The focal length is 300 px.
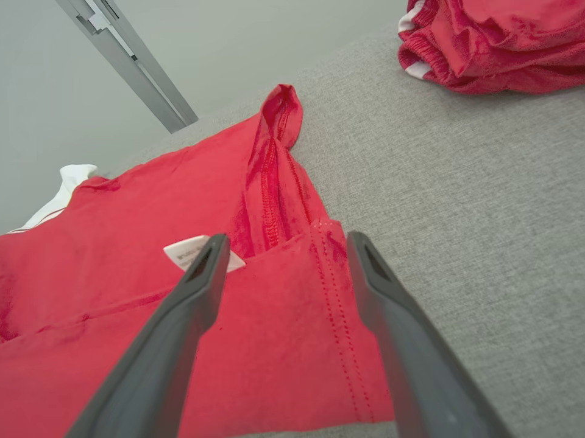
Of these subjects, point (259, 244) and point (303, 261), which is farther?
point (259, 244)

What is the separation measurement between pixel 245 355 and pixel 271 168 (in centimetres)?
11.9

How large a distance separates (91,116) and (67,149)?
120 mm

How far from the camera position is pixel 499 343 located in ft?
0.40

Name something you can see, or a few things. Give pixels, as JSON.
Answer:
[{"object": "tag", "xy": [191, 250]}]

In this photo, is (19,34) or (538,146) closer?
(538,146)

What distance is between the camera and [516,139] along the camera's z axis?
170 mm

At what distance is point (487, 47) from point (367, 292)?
0.521 feet

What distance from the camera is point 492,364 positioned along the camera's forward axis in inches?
4.67

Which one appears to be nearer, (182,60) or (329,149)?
(329,149)

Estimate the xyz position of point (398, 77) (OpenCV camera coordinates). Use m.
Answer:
(0.085, -0.114, 0.244)

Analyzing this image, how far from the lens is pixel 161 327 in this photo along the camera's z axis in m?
0.07

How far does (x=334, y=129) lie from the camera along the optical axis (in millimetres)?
233

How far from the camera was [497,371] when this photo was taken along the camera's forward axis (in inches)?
4.60

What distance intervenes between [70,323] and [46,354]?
2.6 centimetres

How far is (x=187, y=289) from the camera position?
0.08 m

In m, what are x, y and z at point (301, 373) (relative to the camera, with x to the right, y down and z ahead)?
(0.004, 0.065, 0.127)

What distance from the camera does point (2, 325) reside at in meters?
0.24
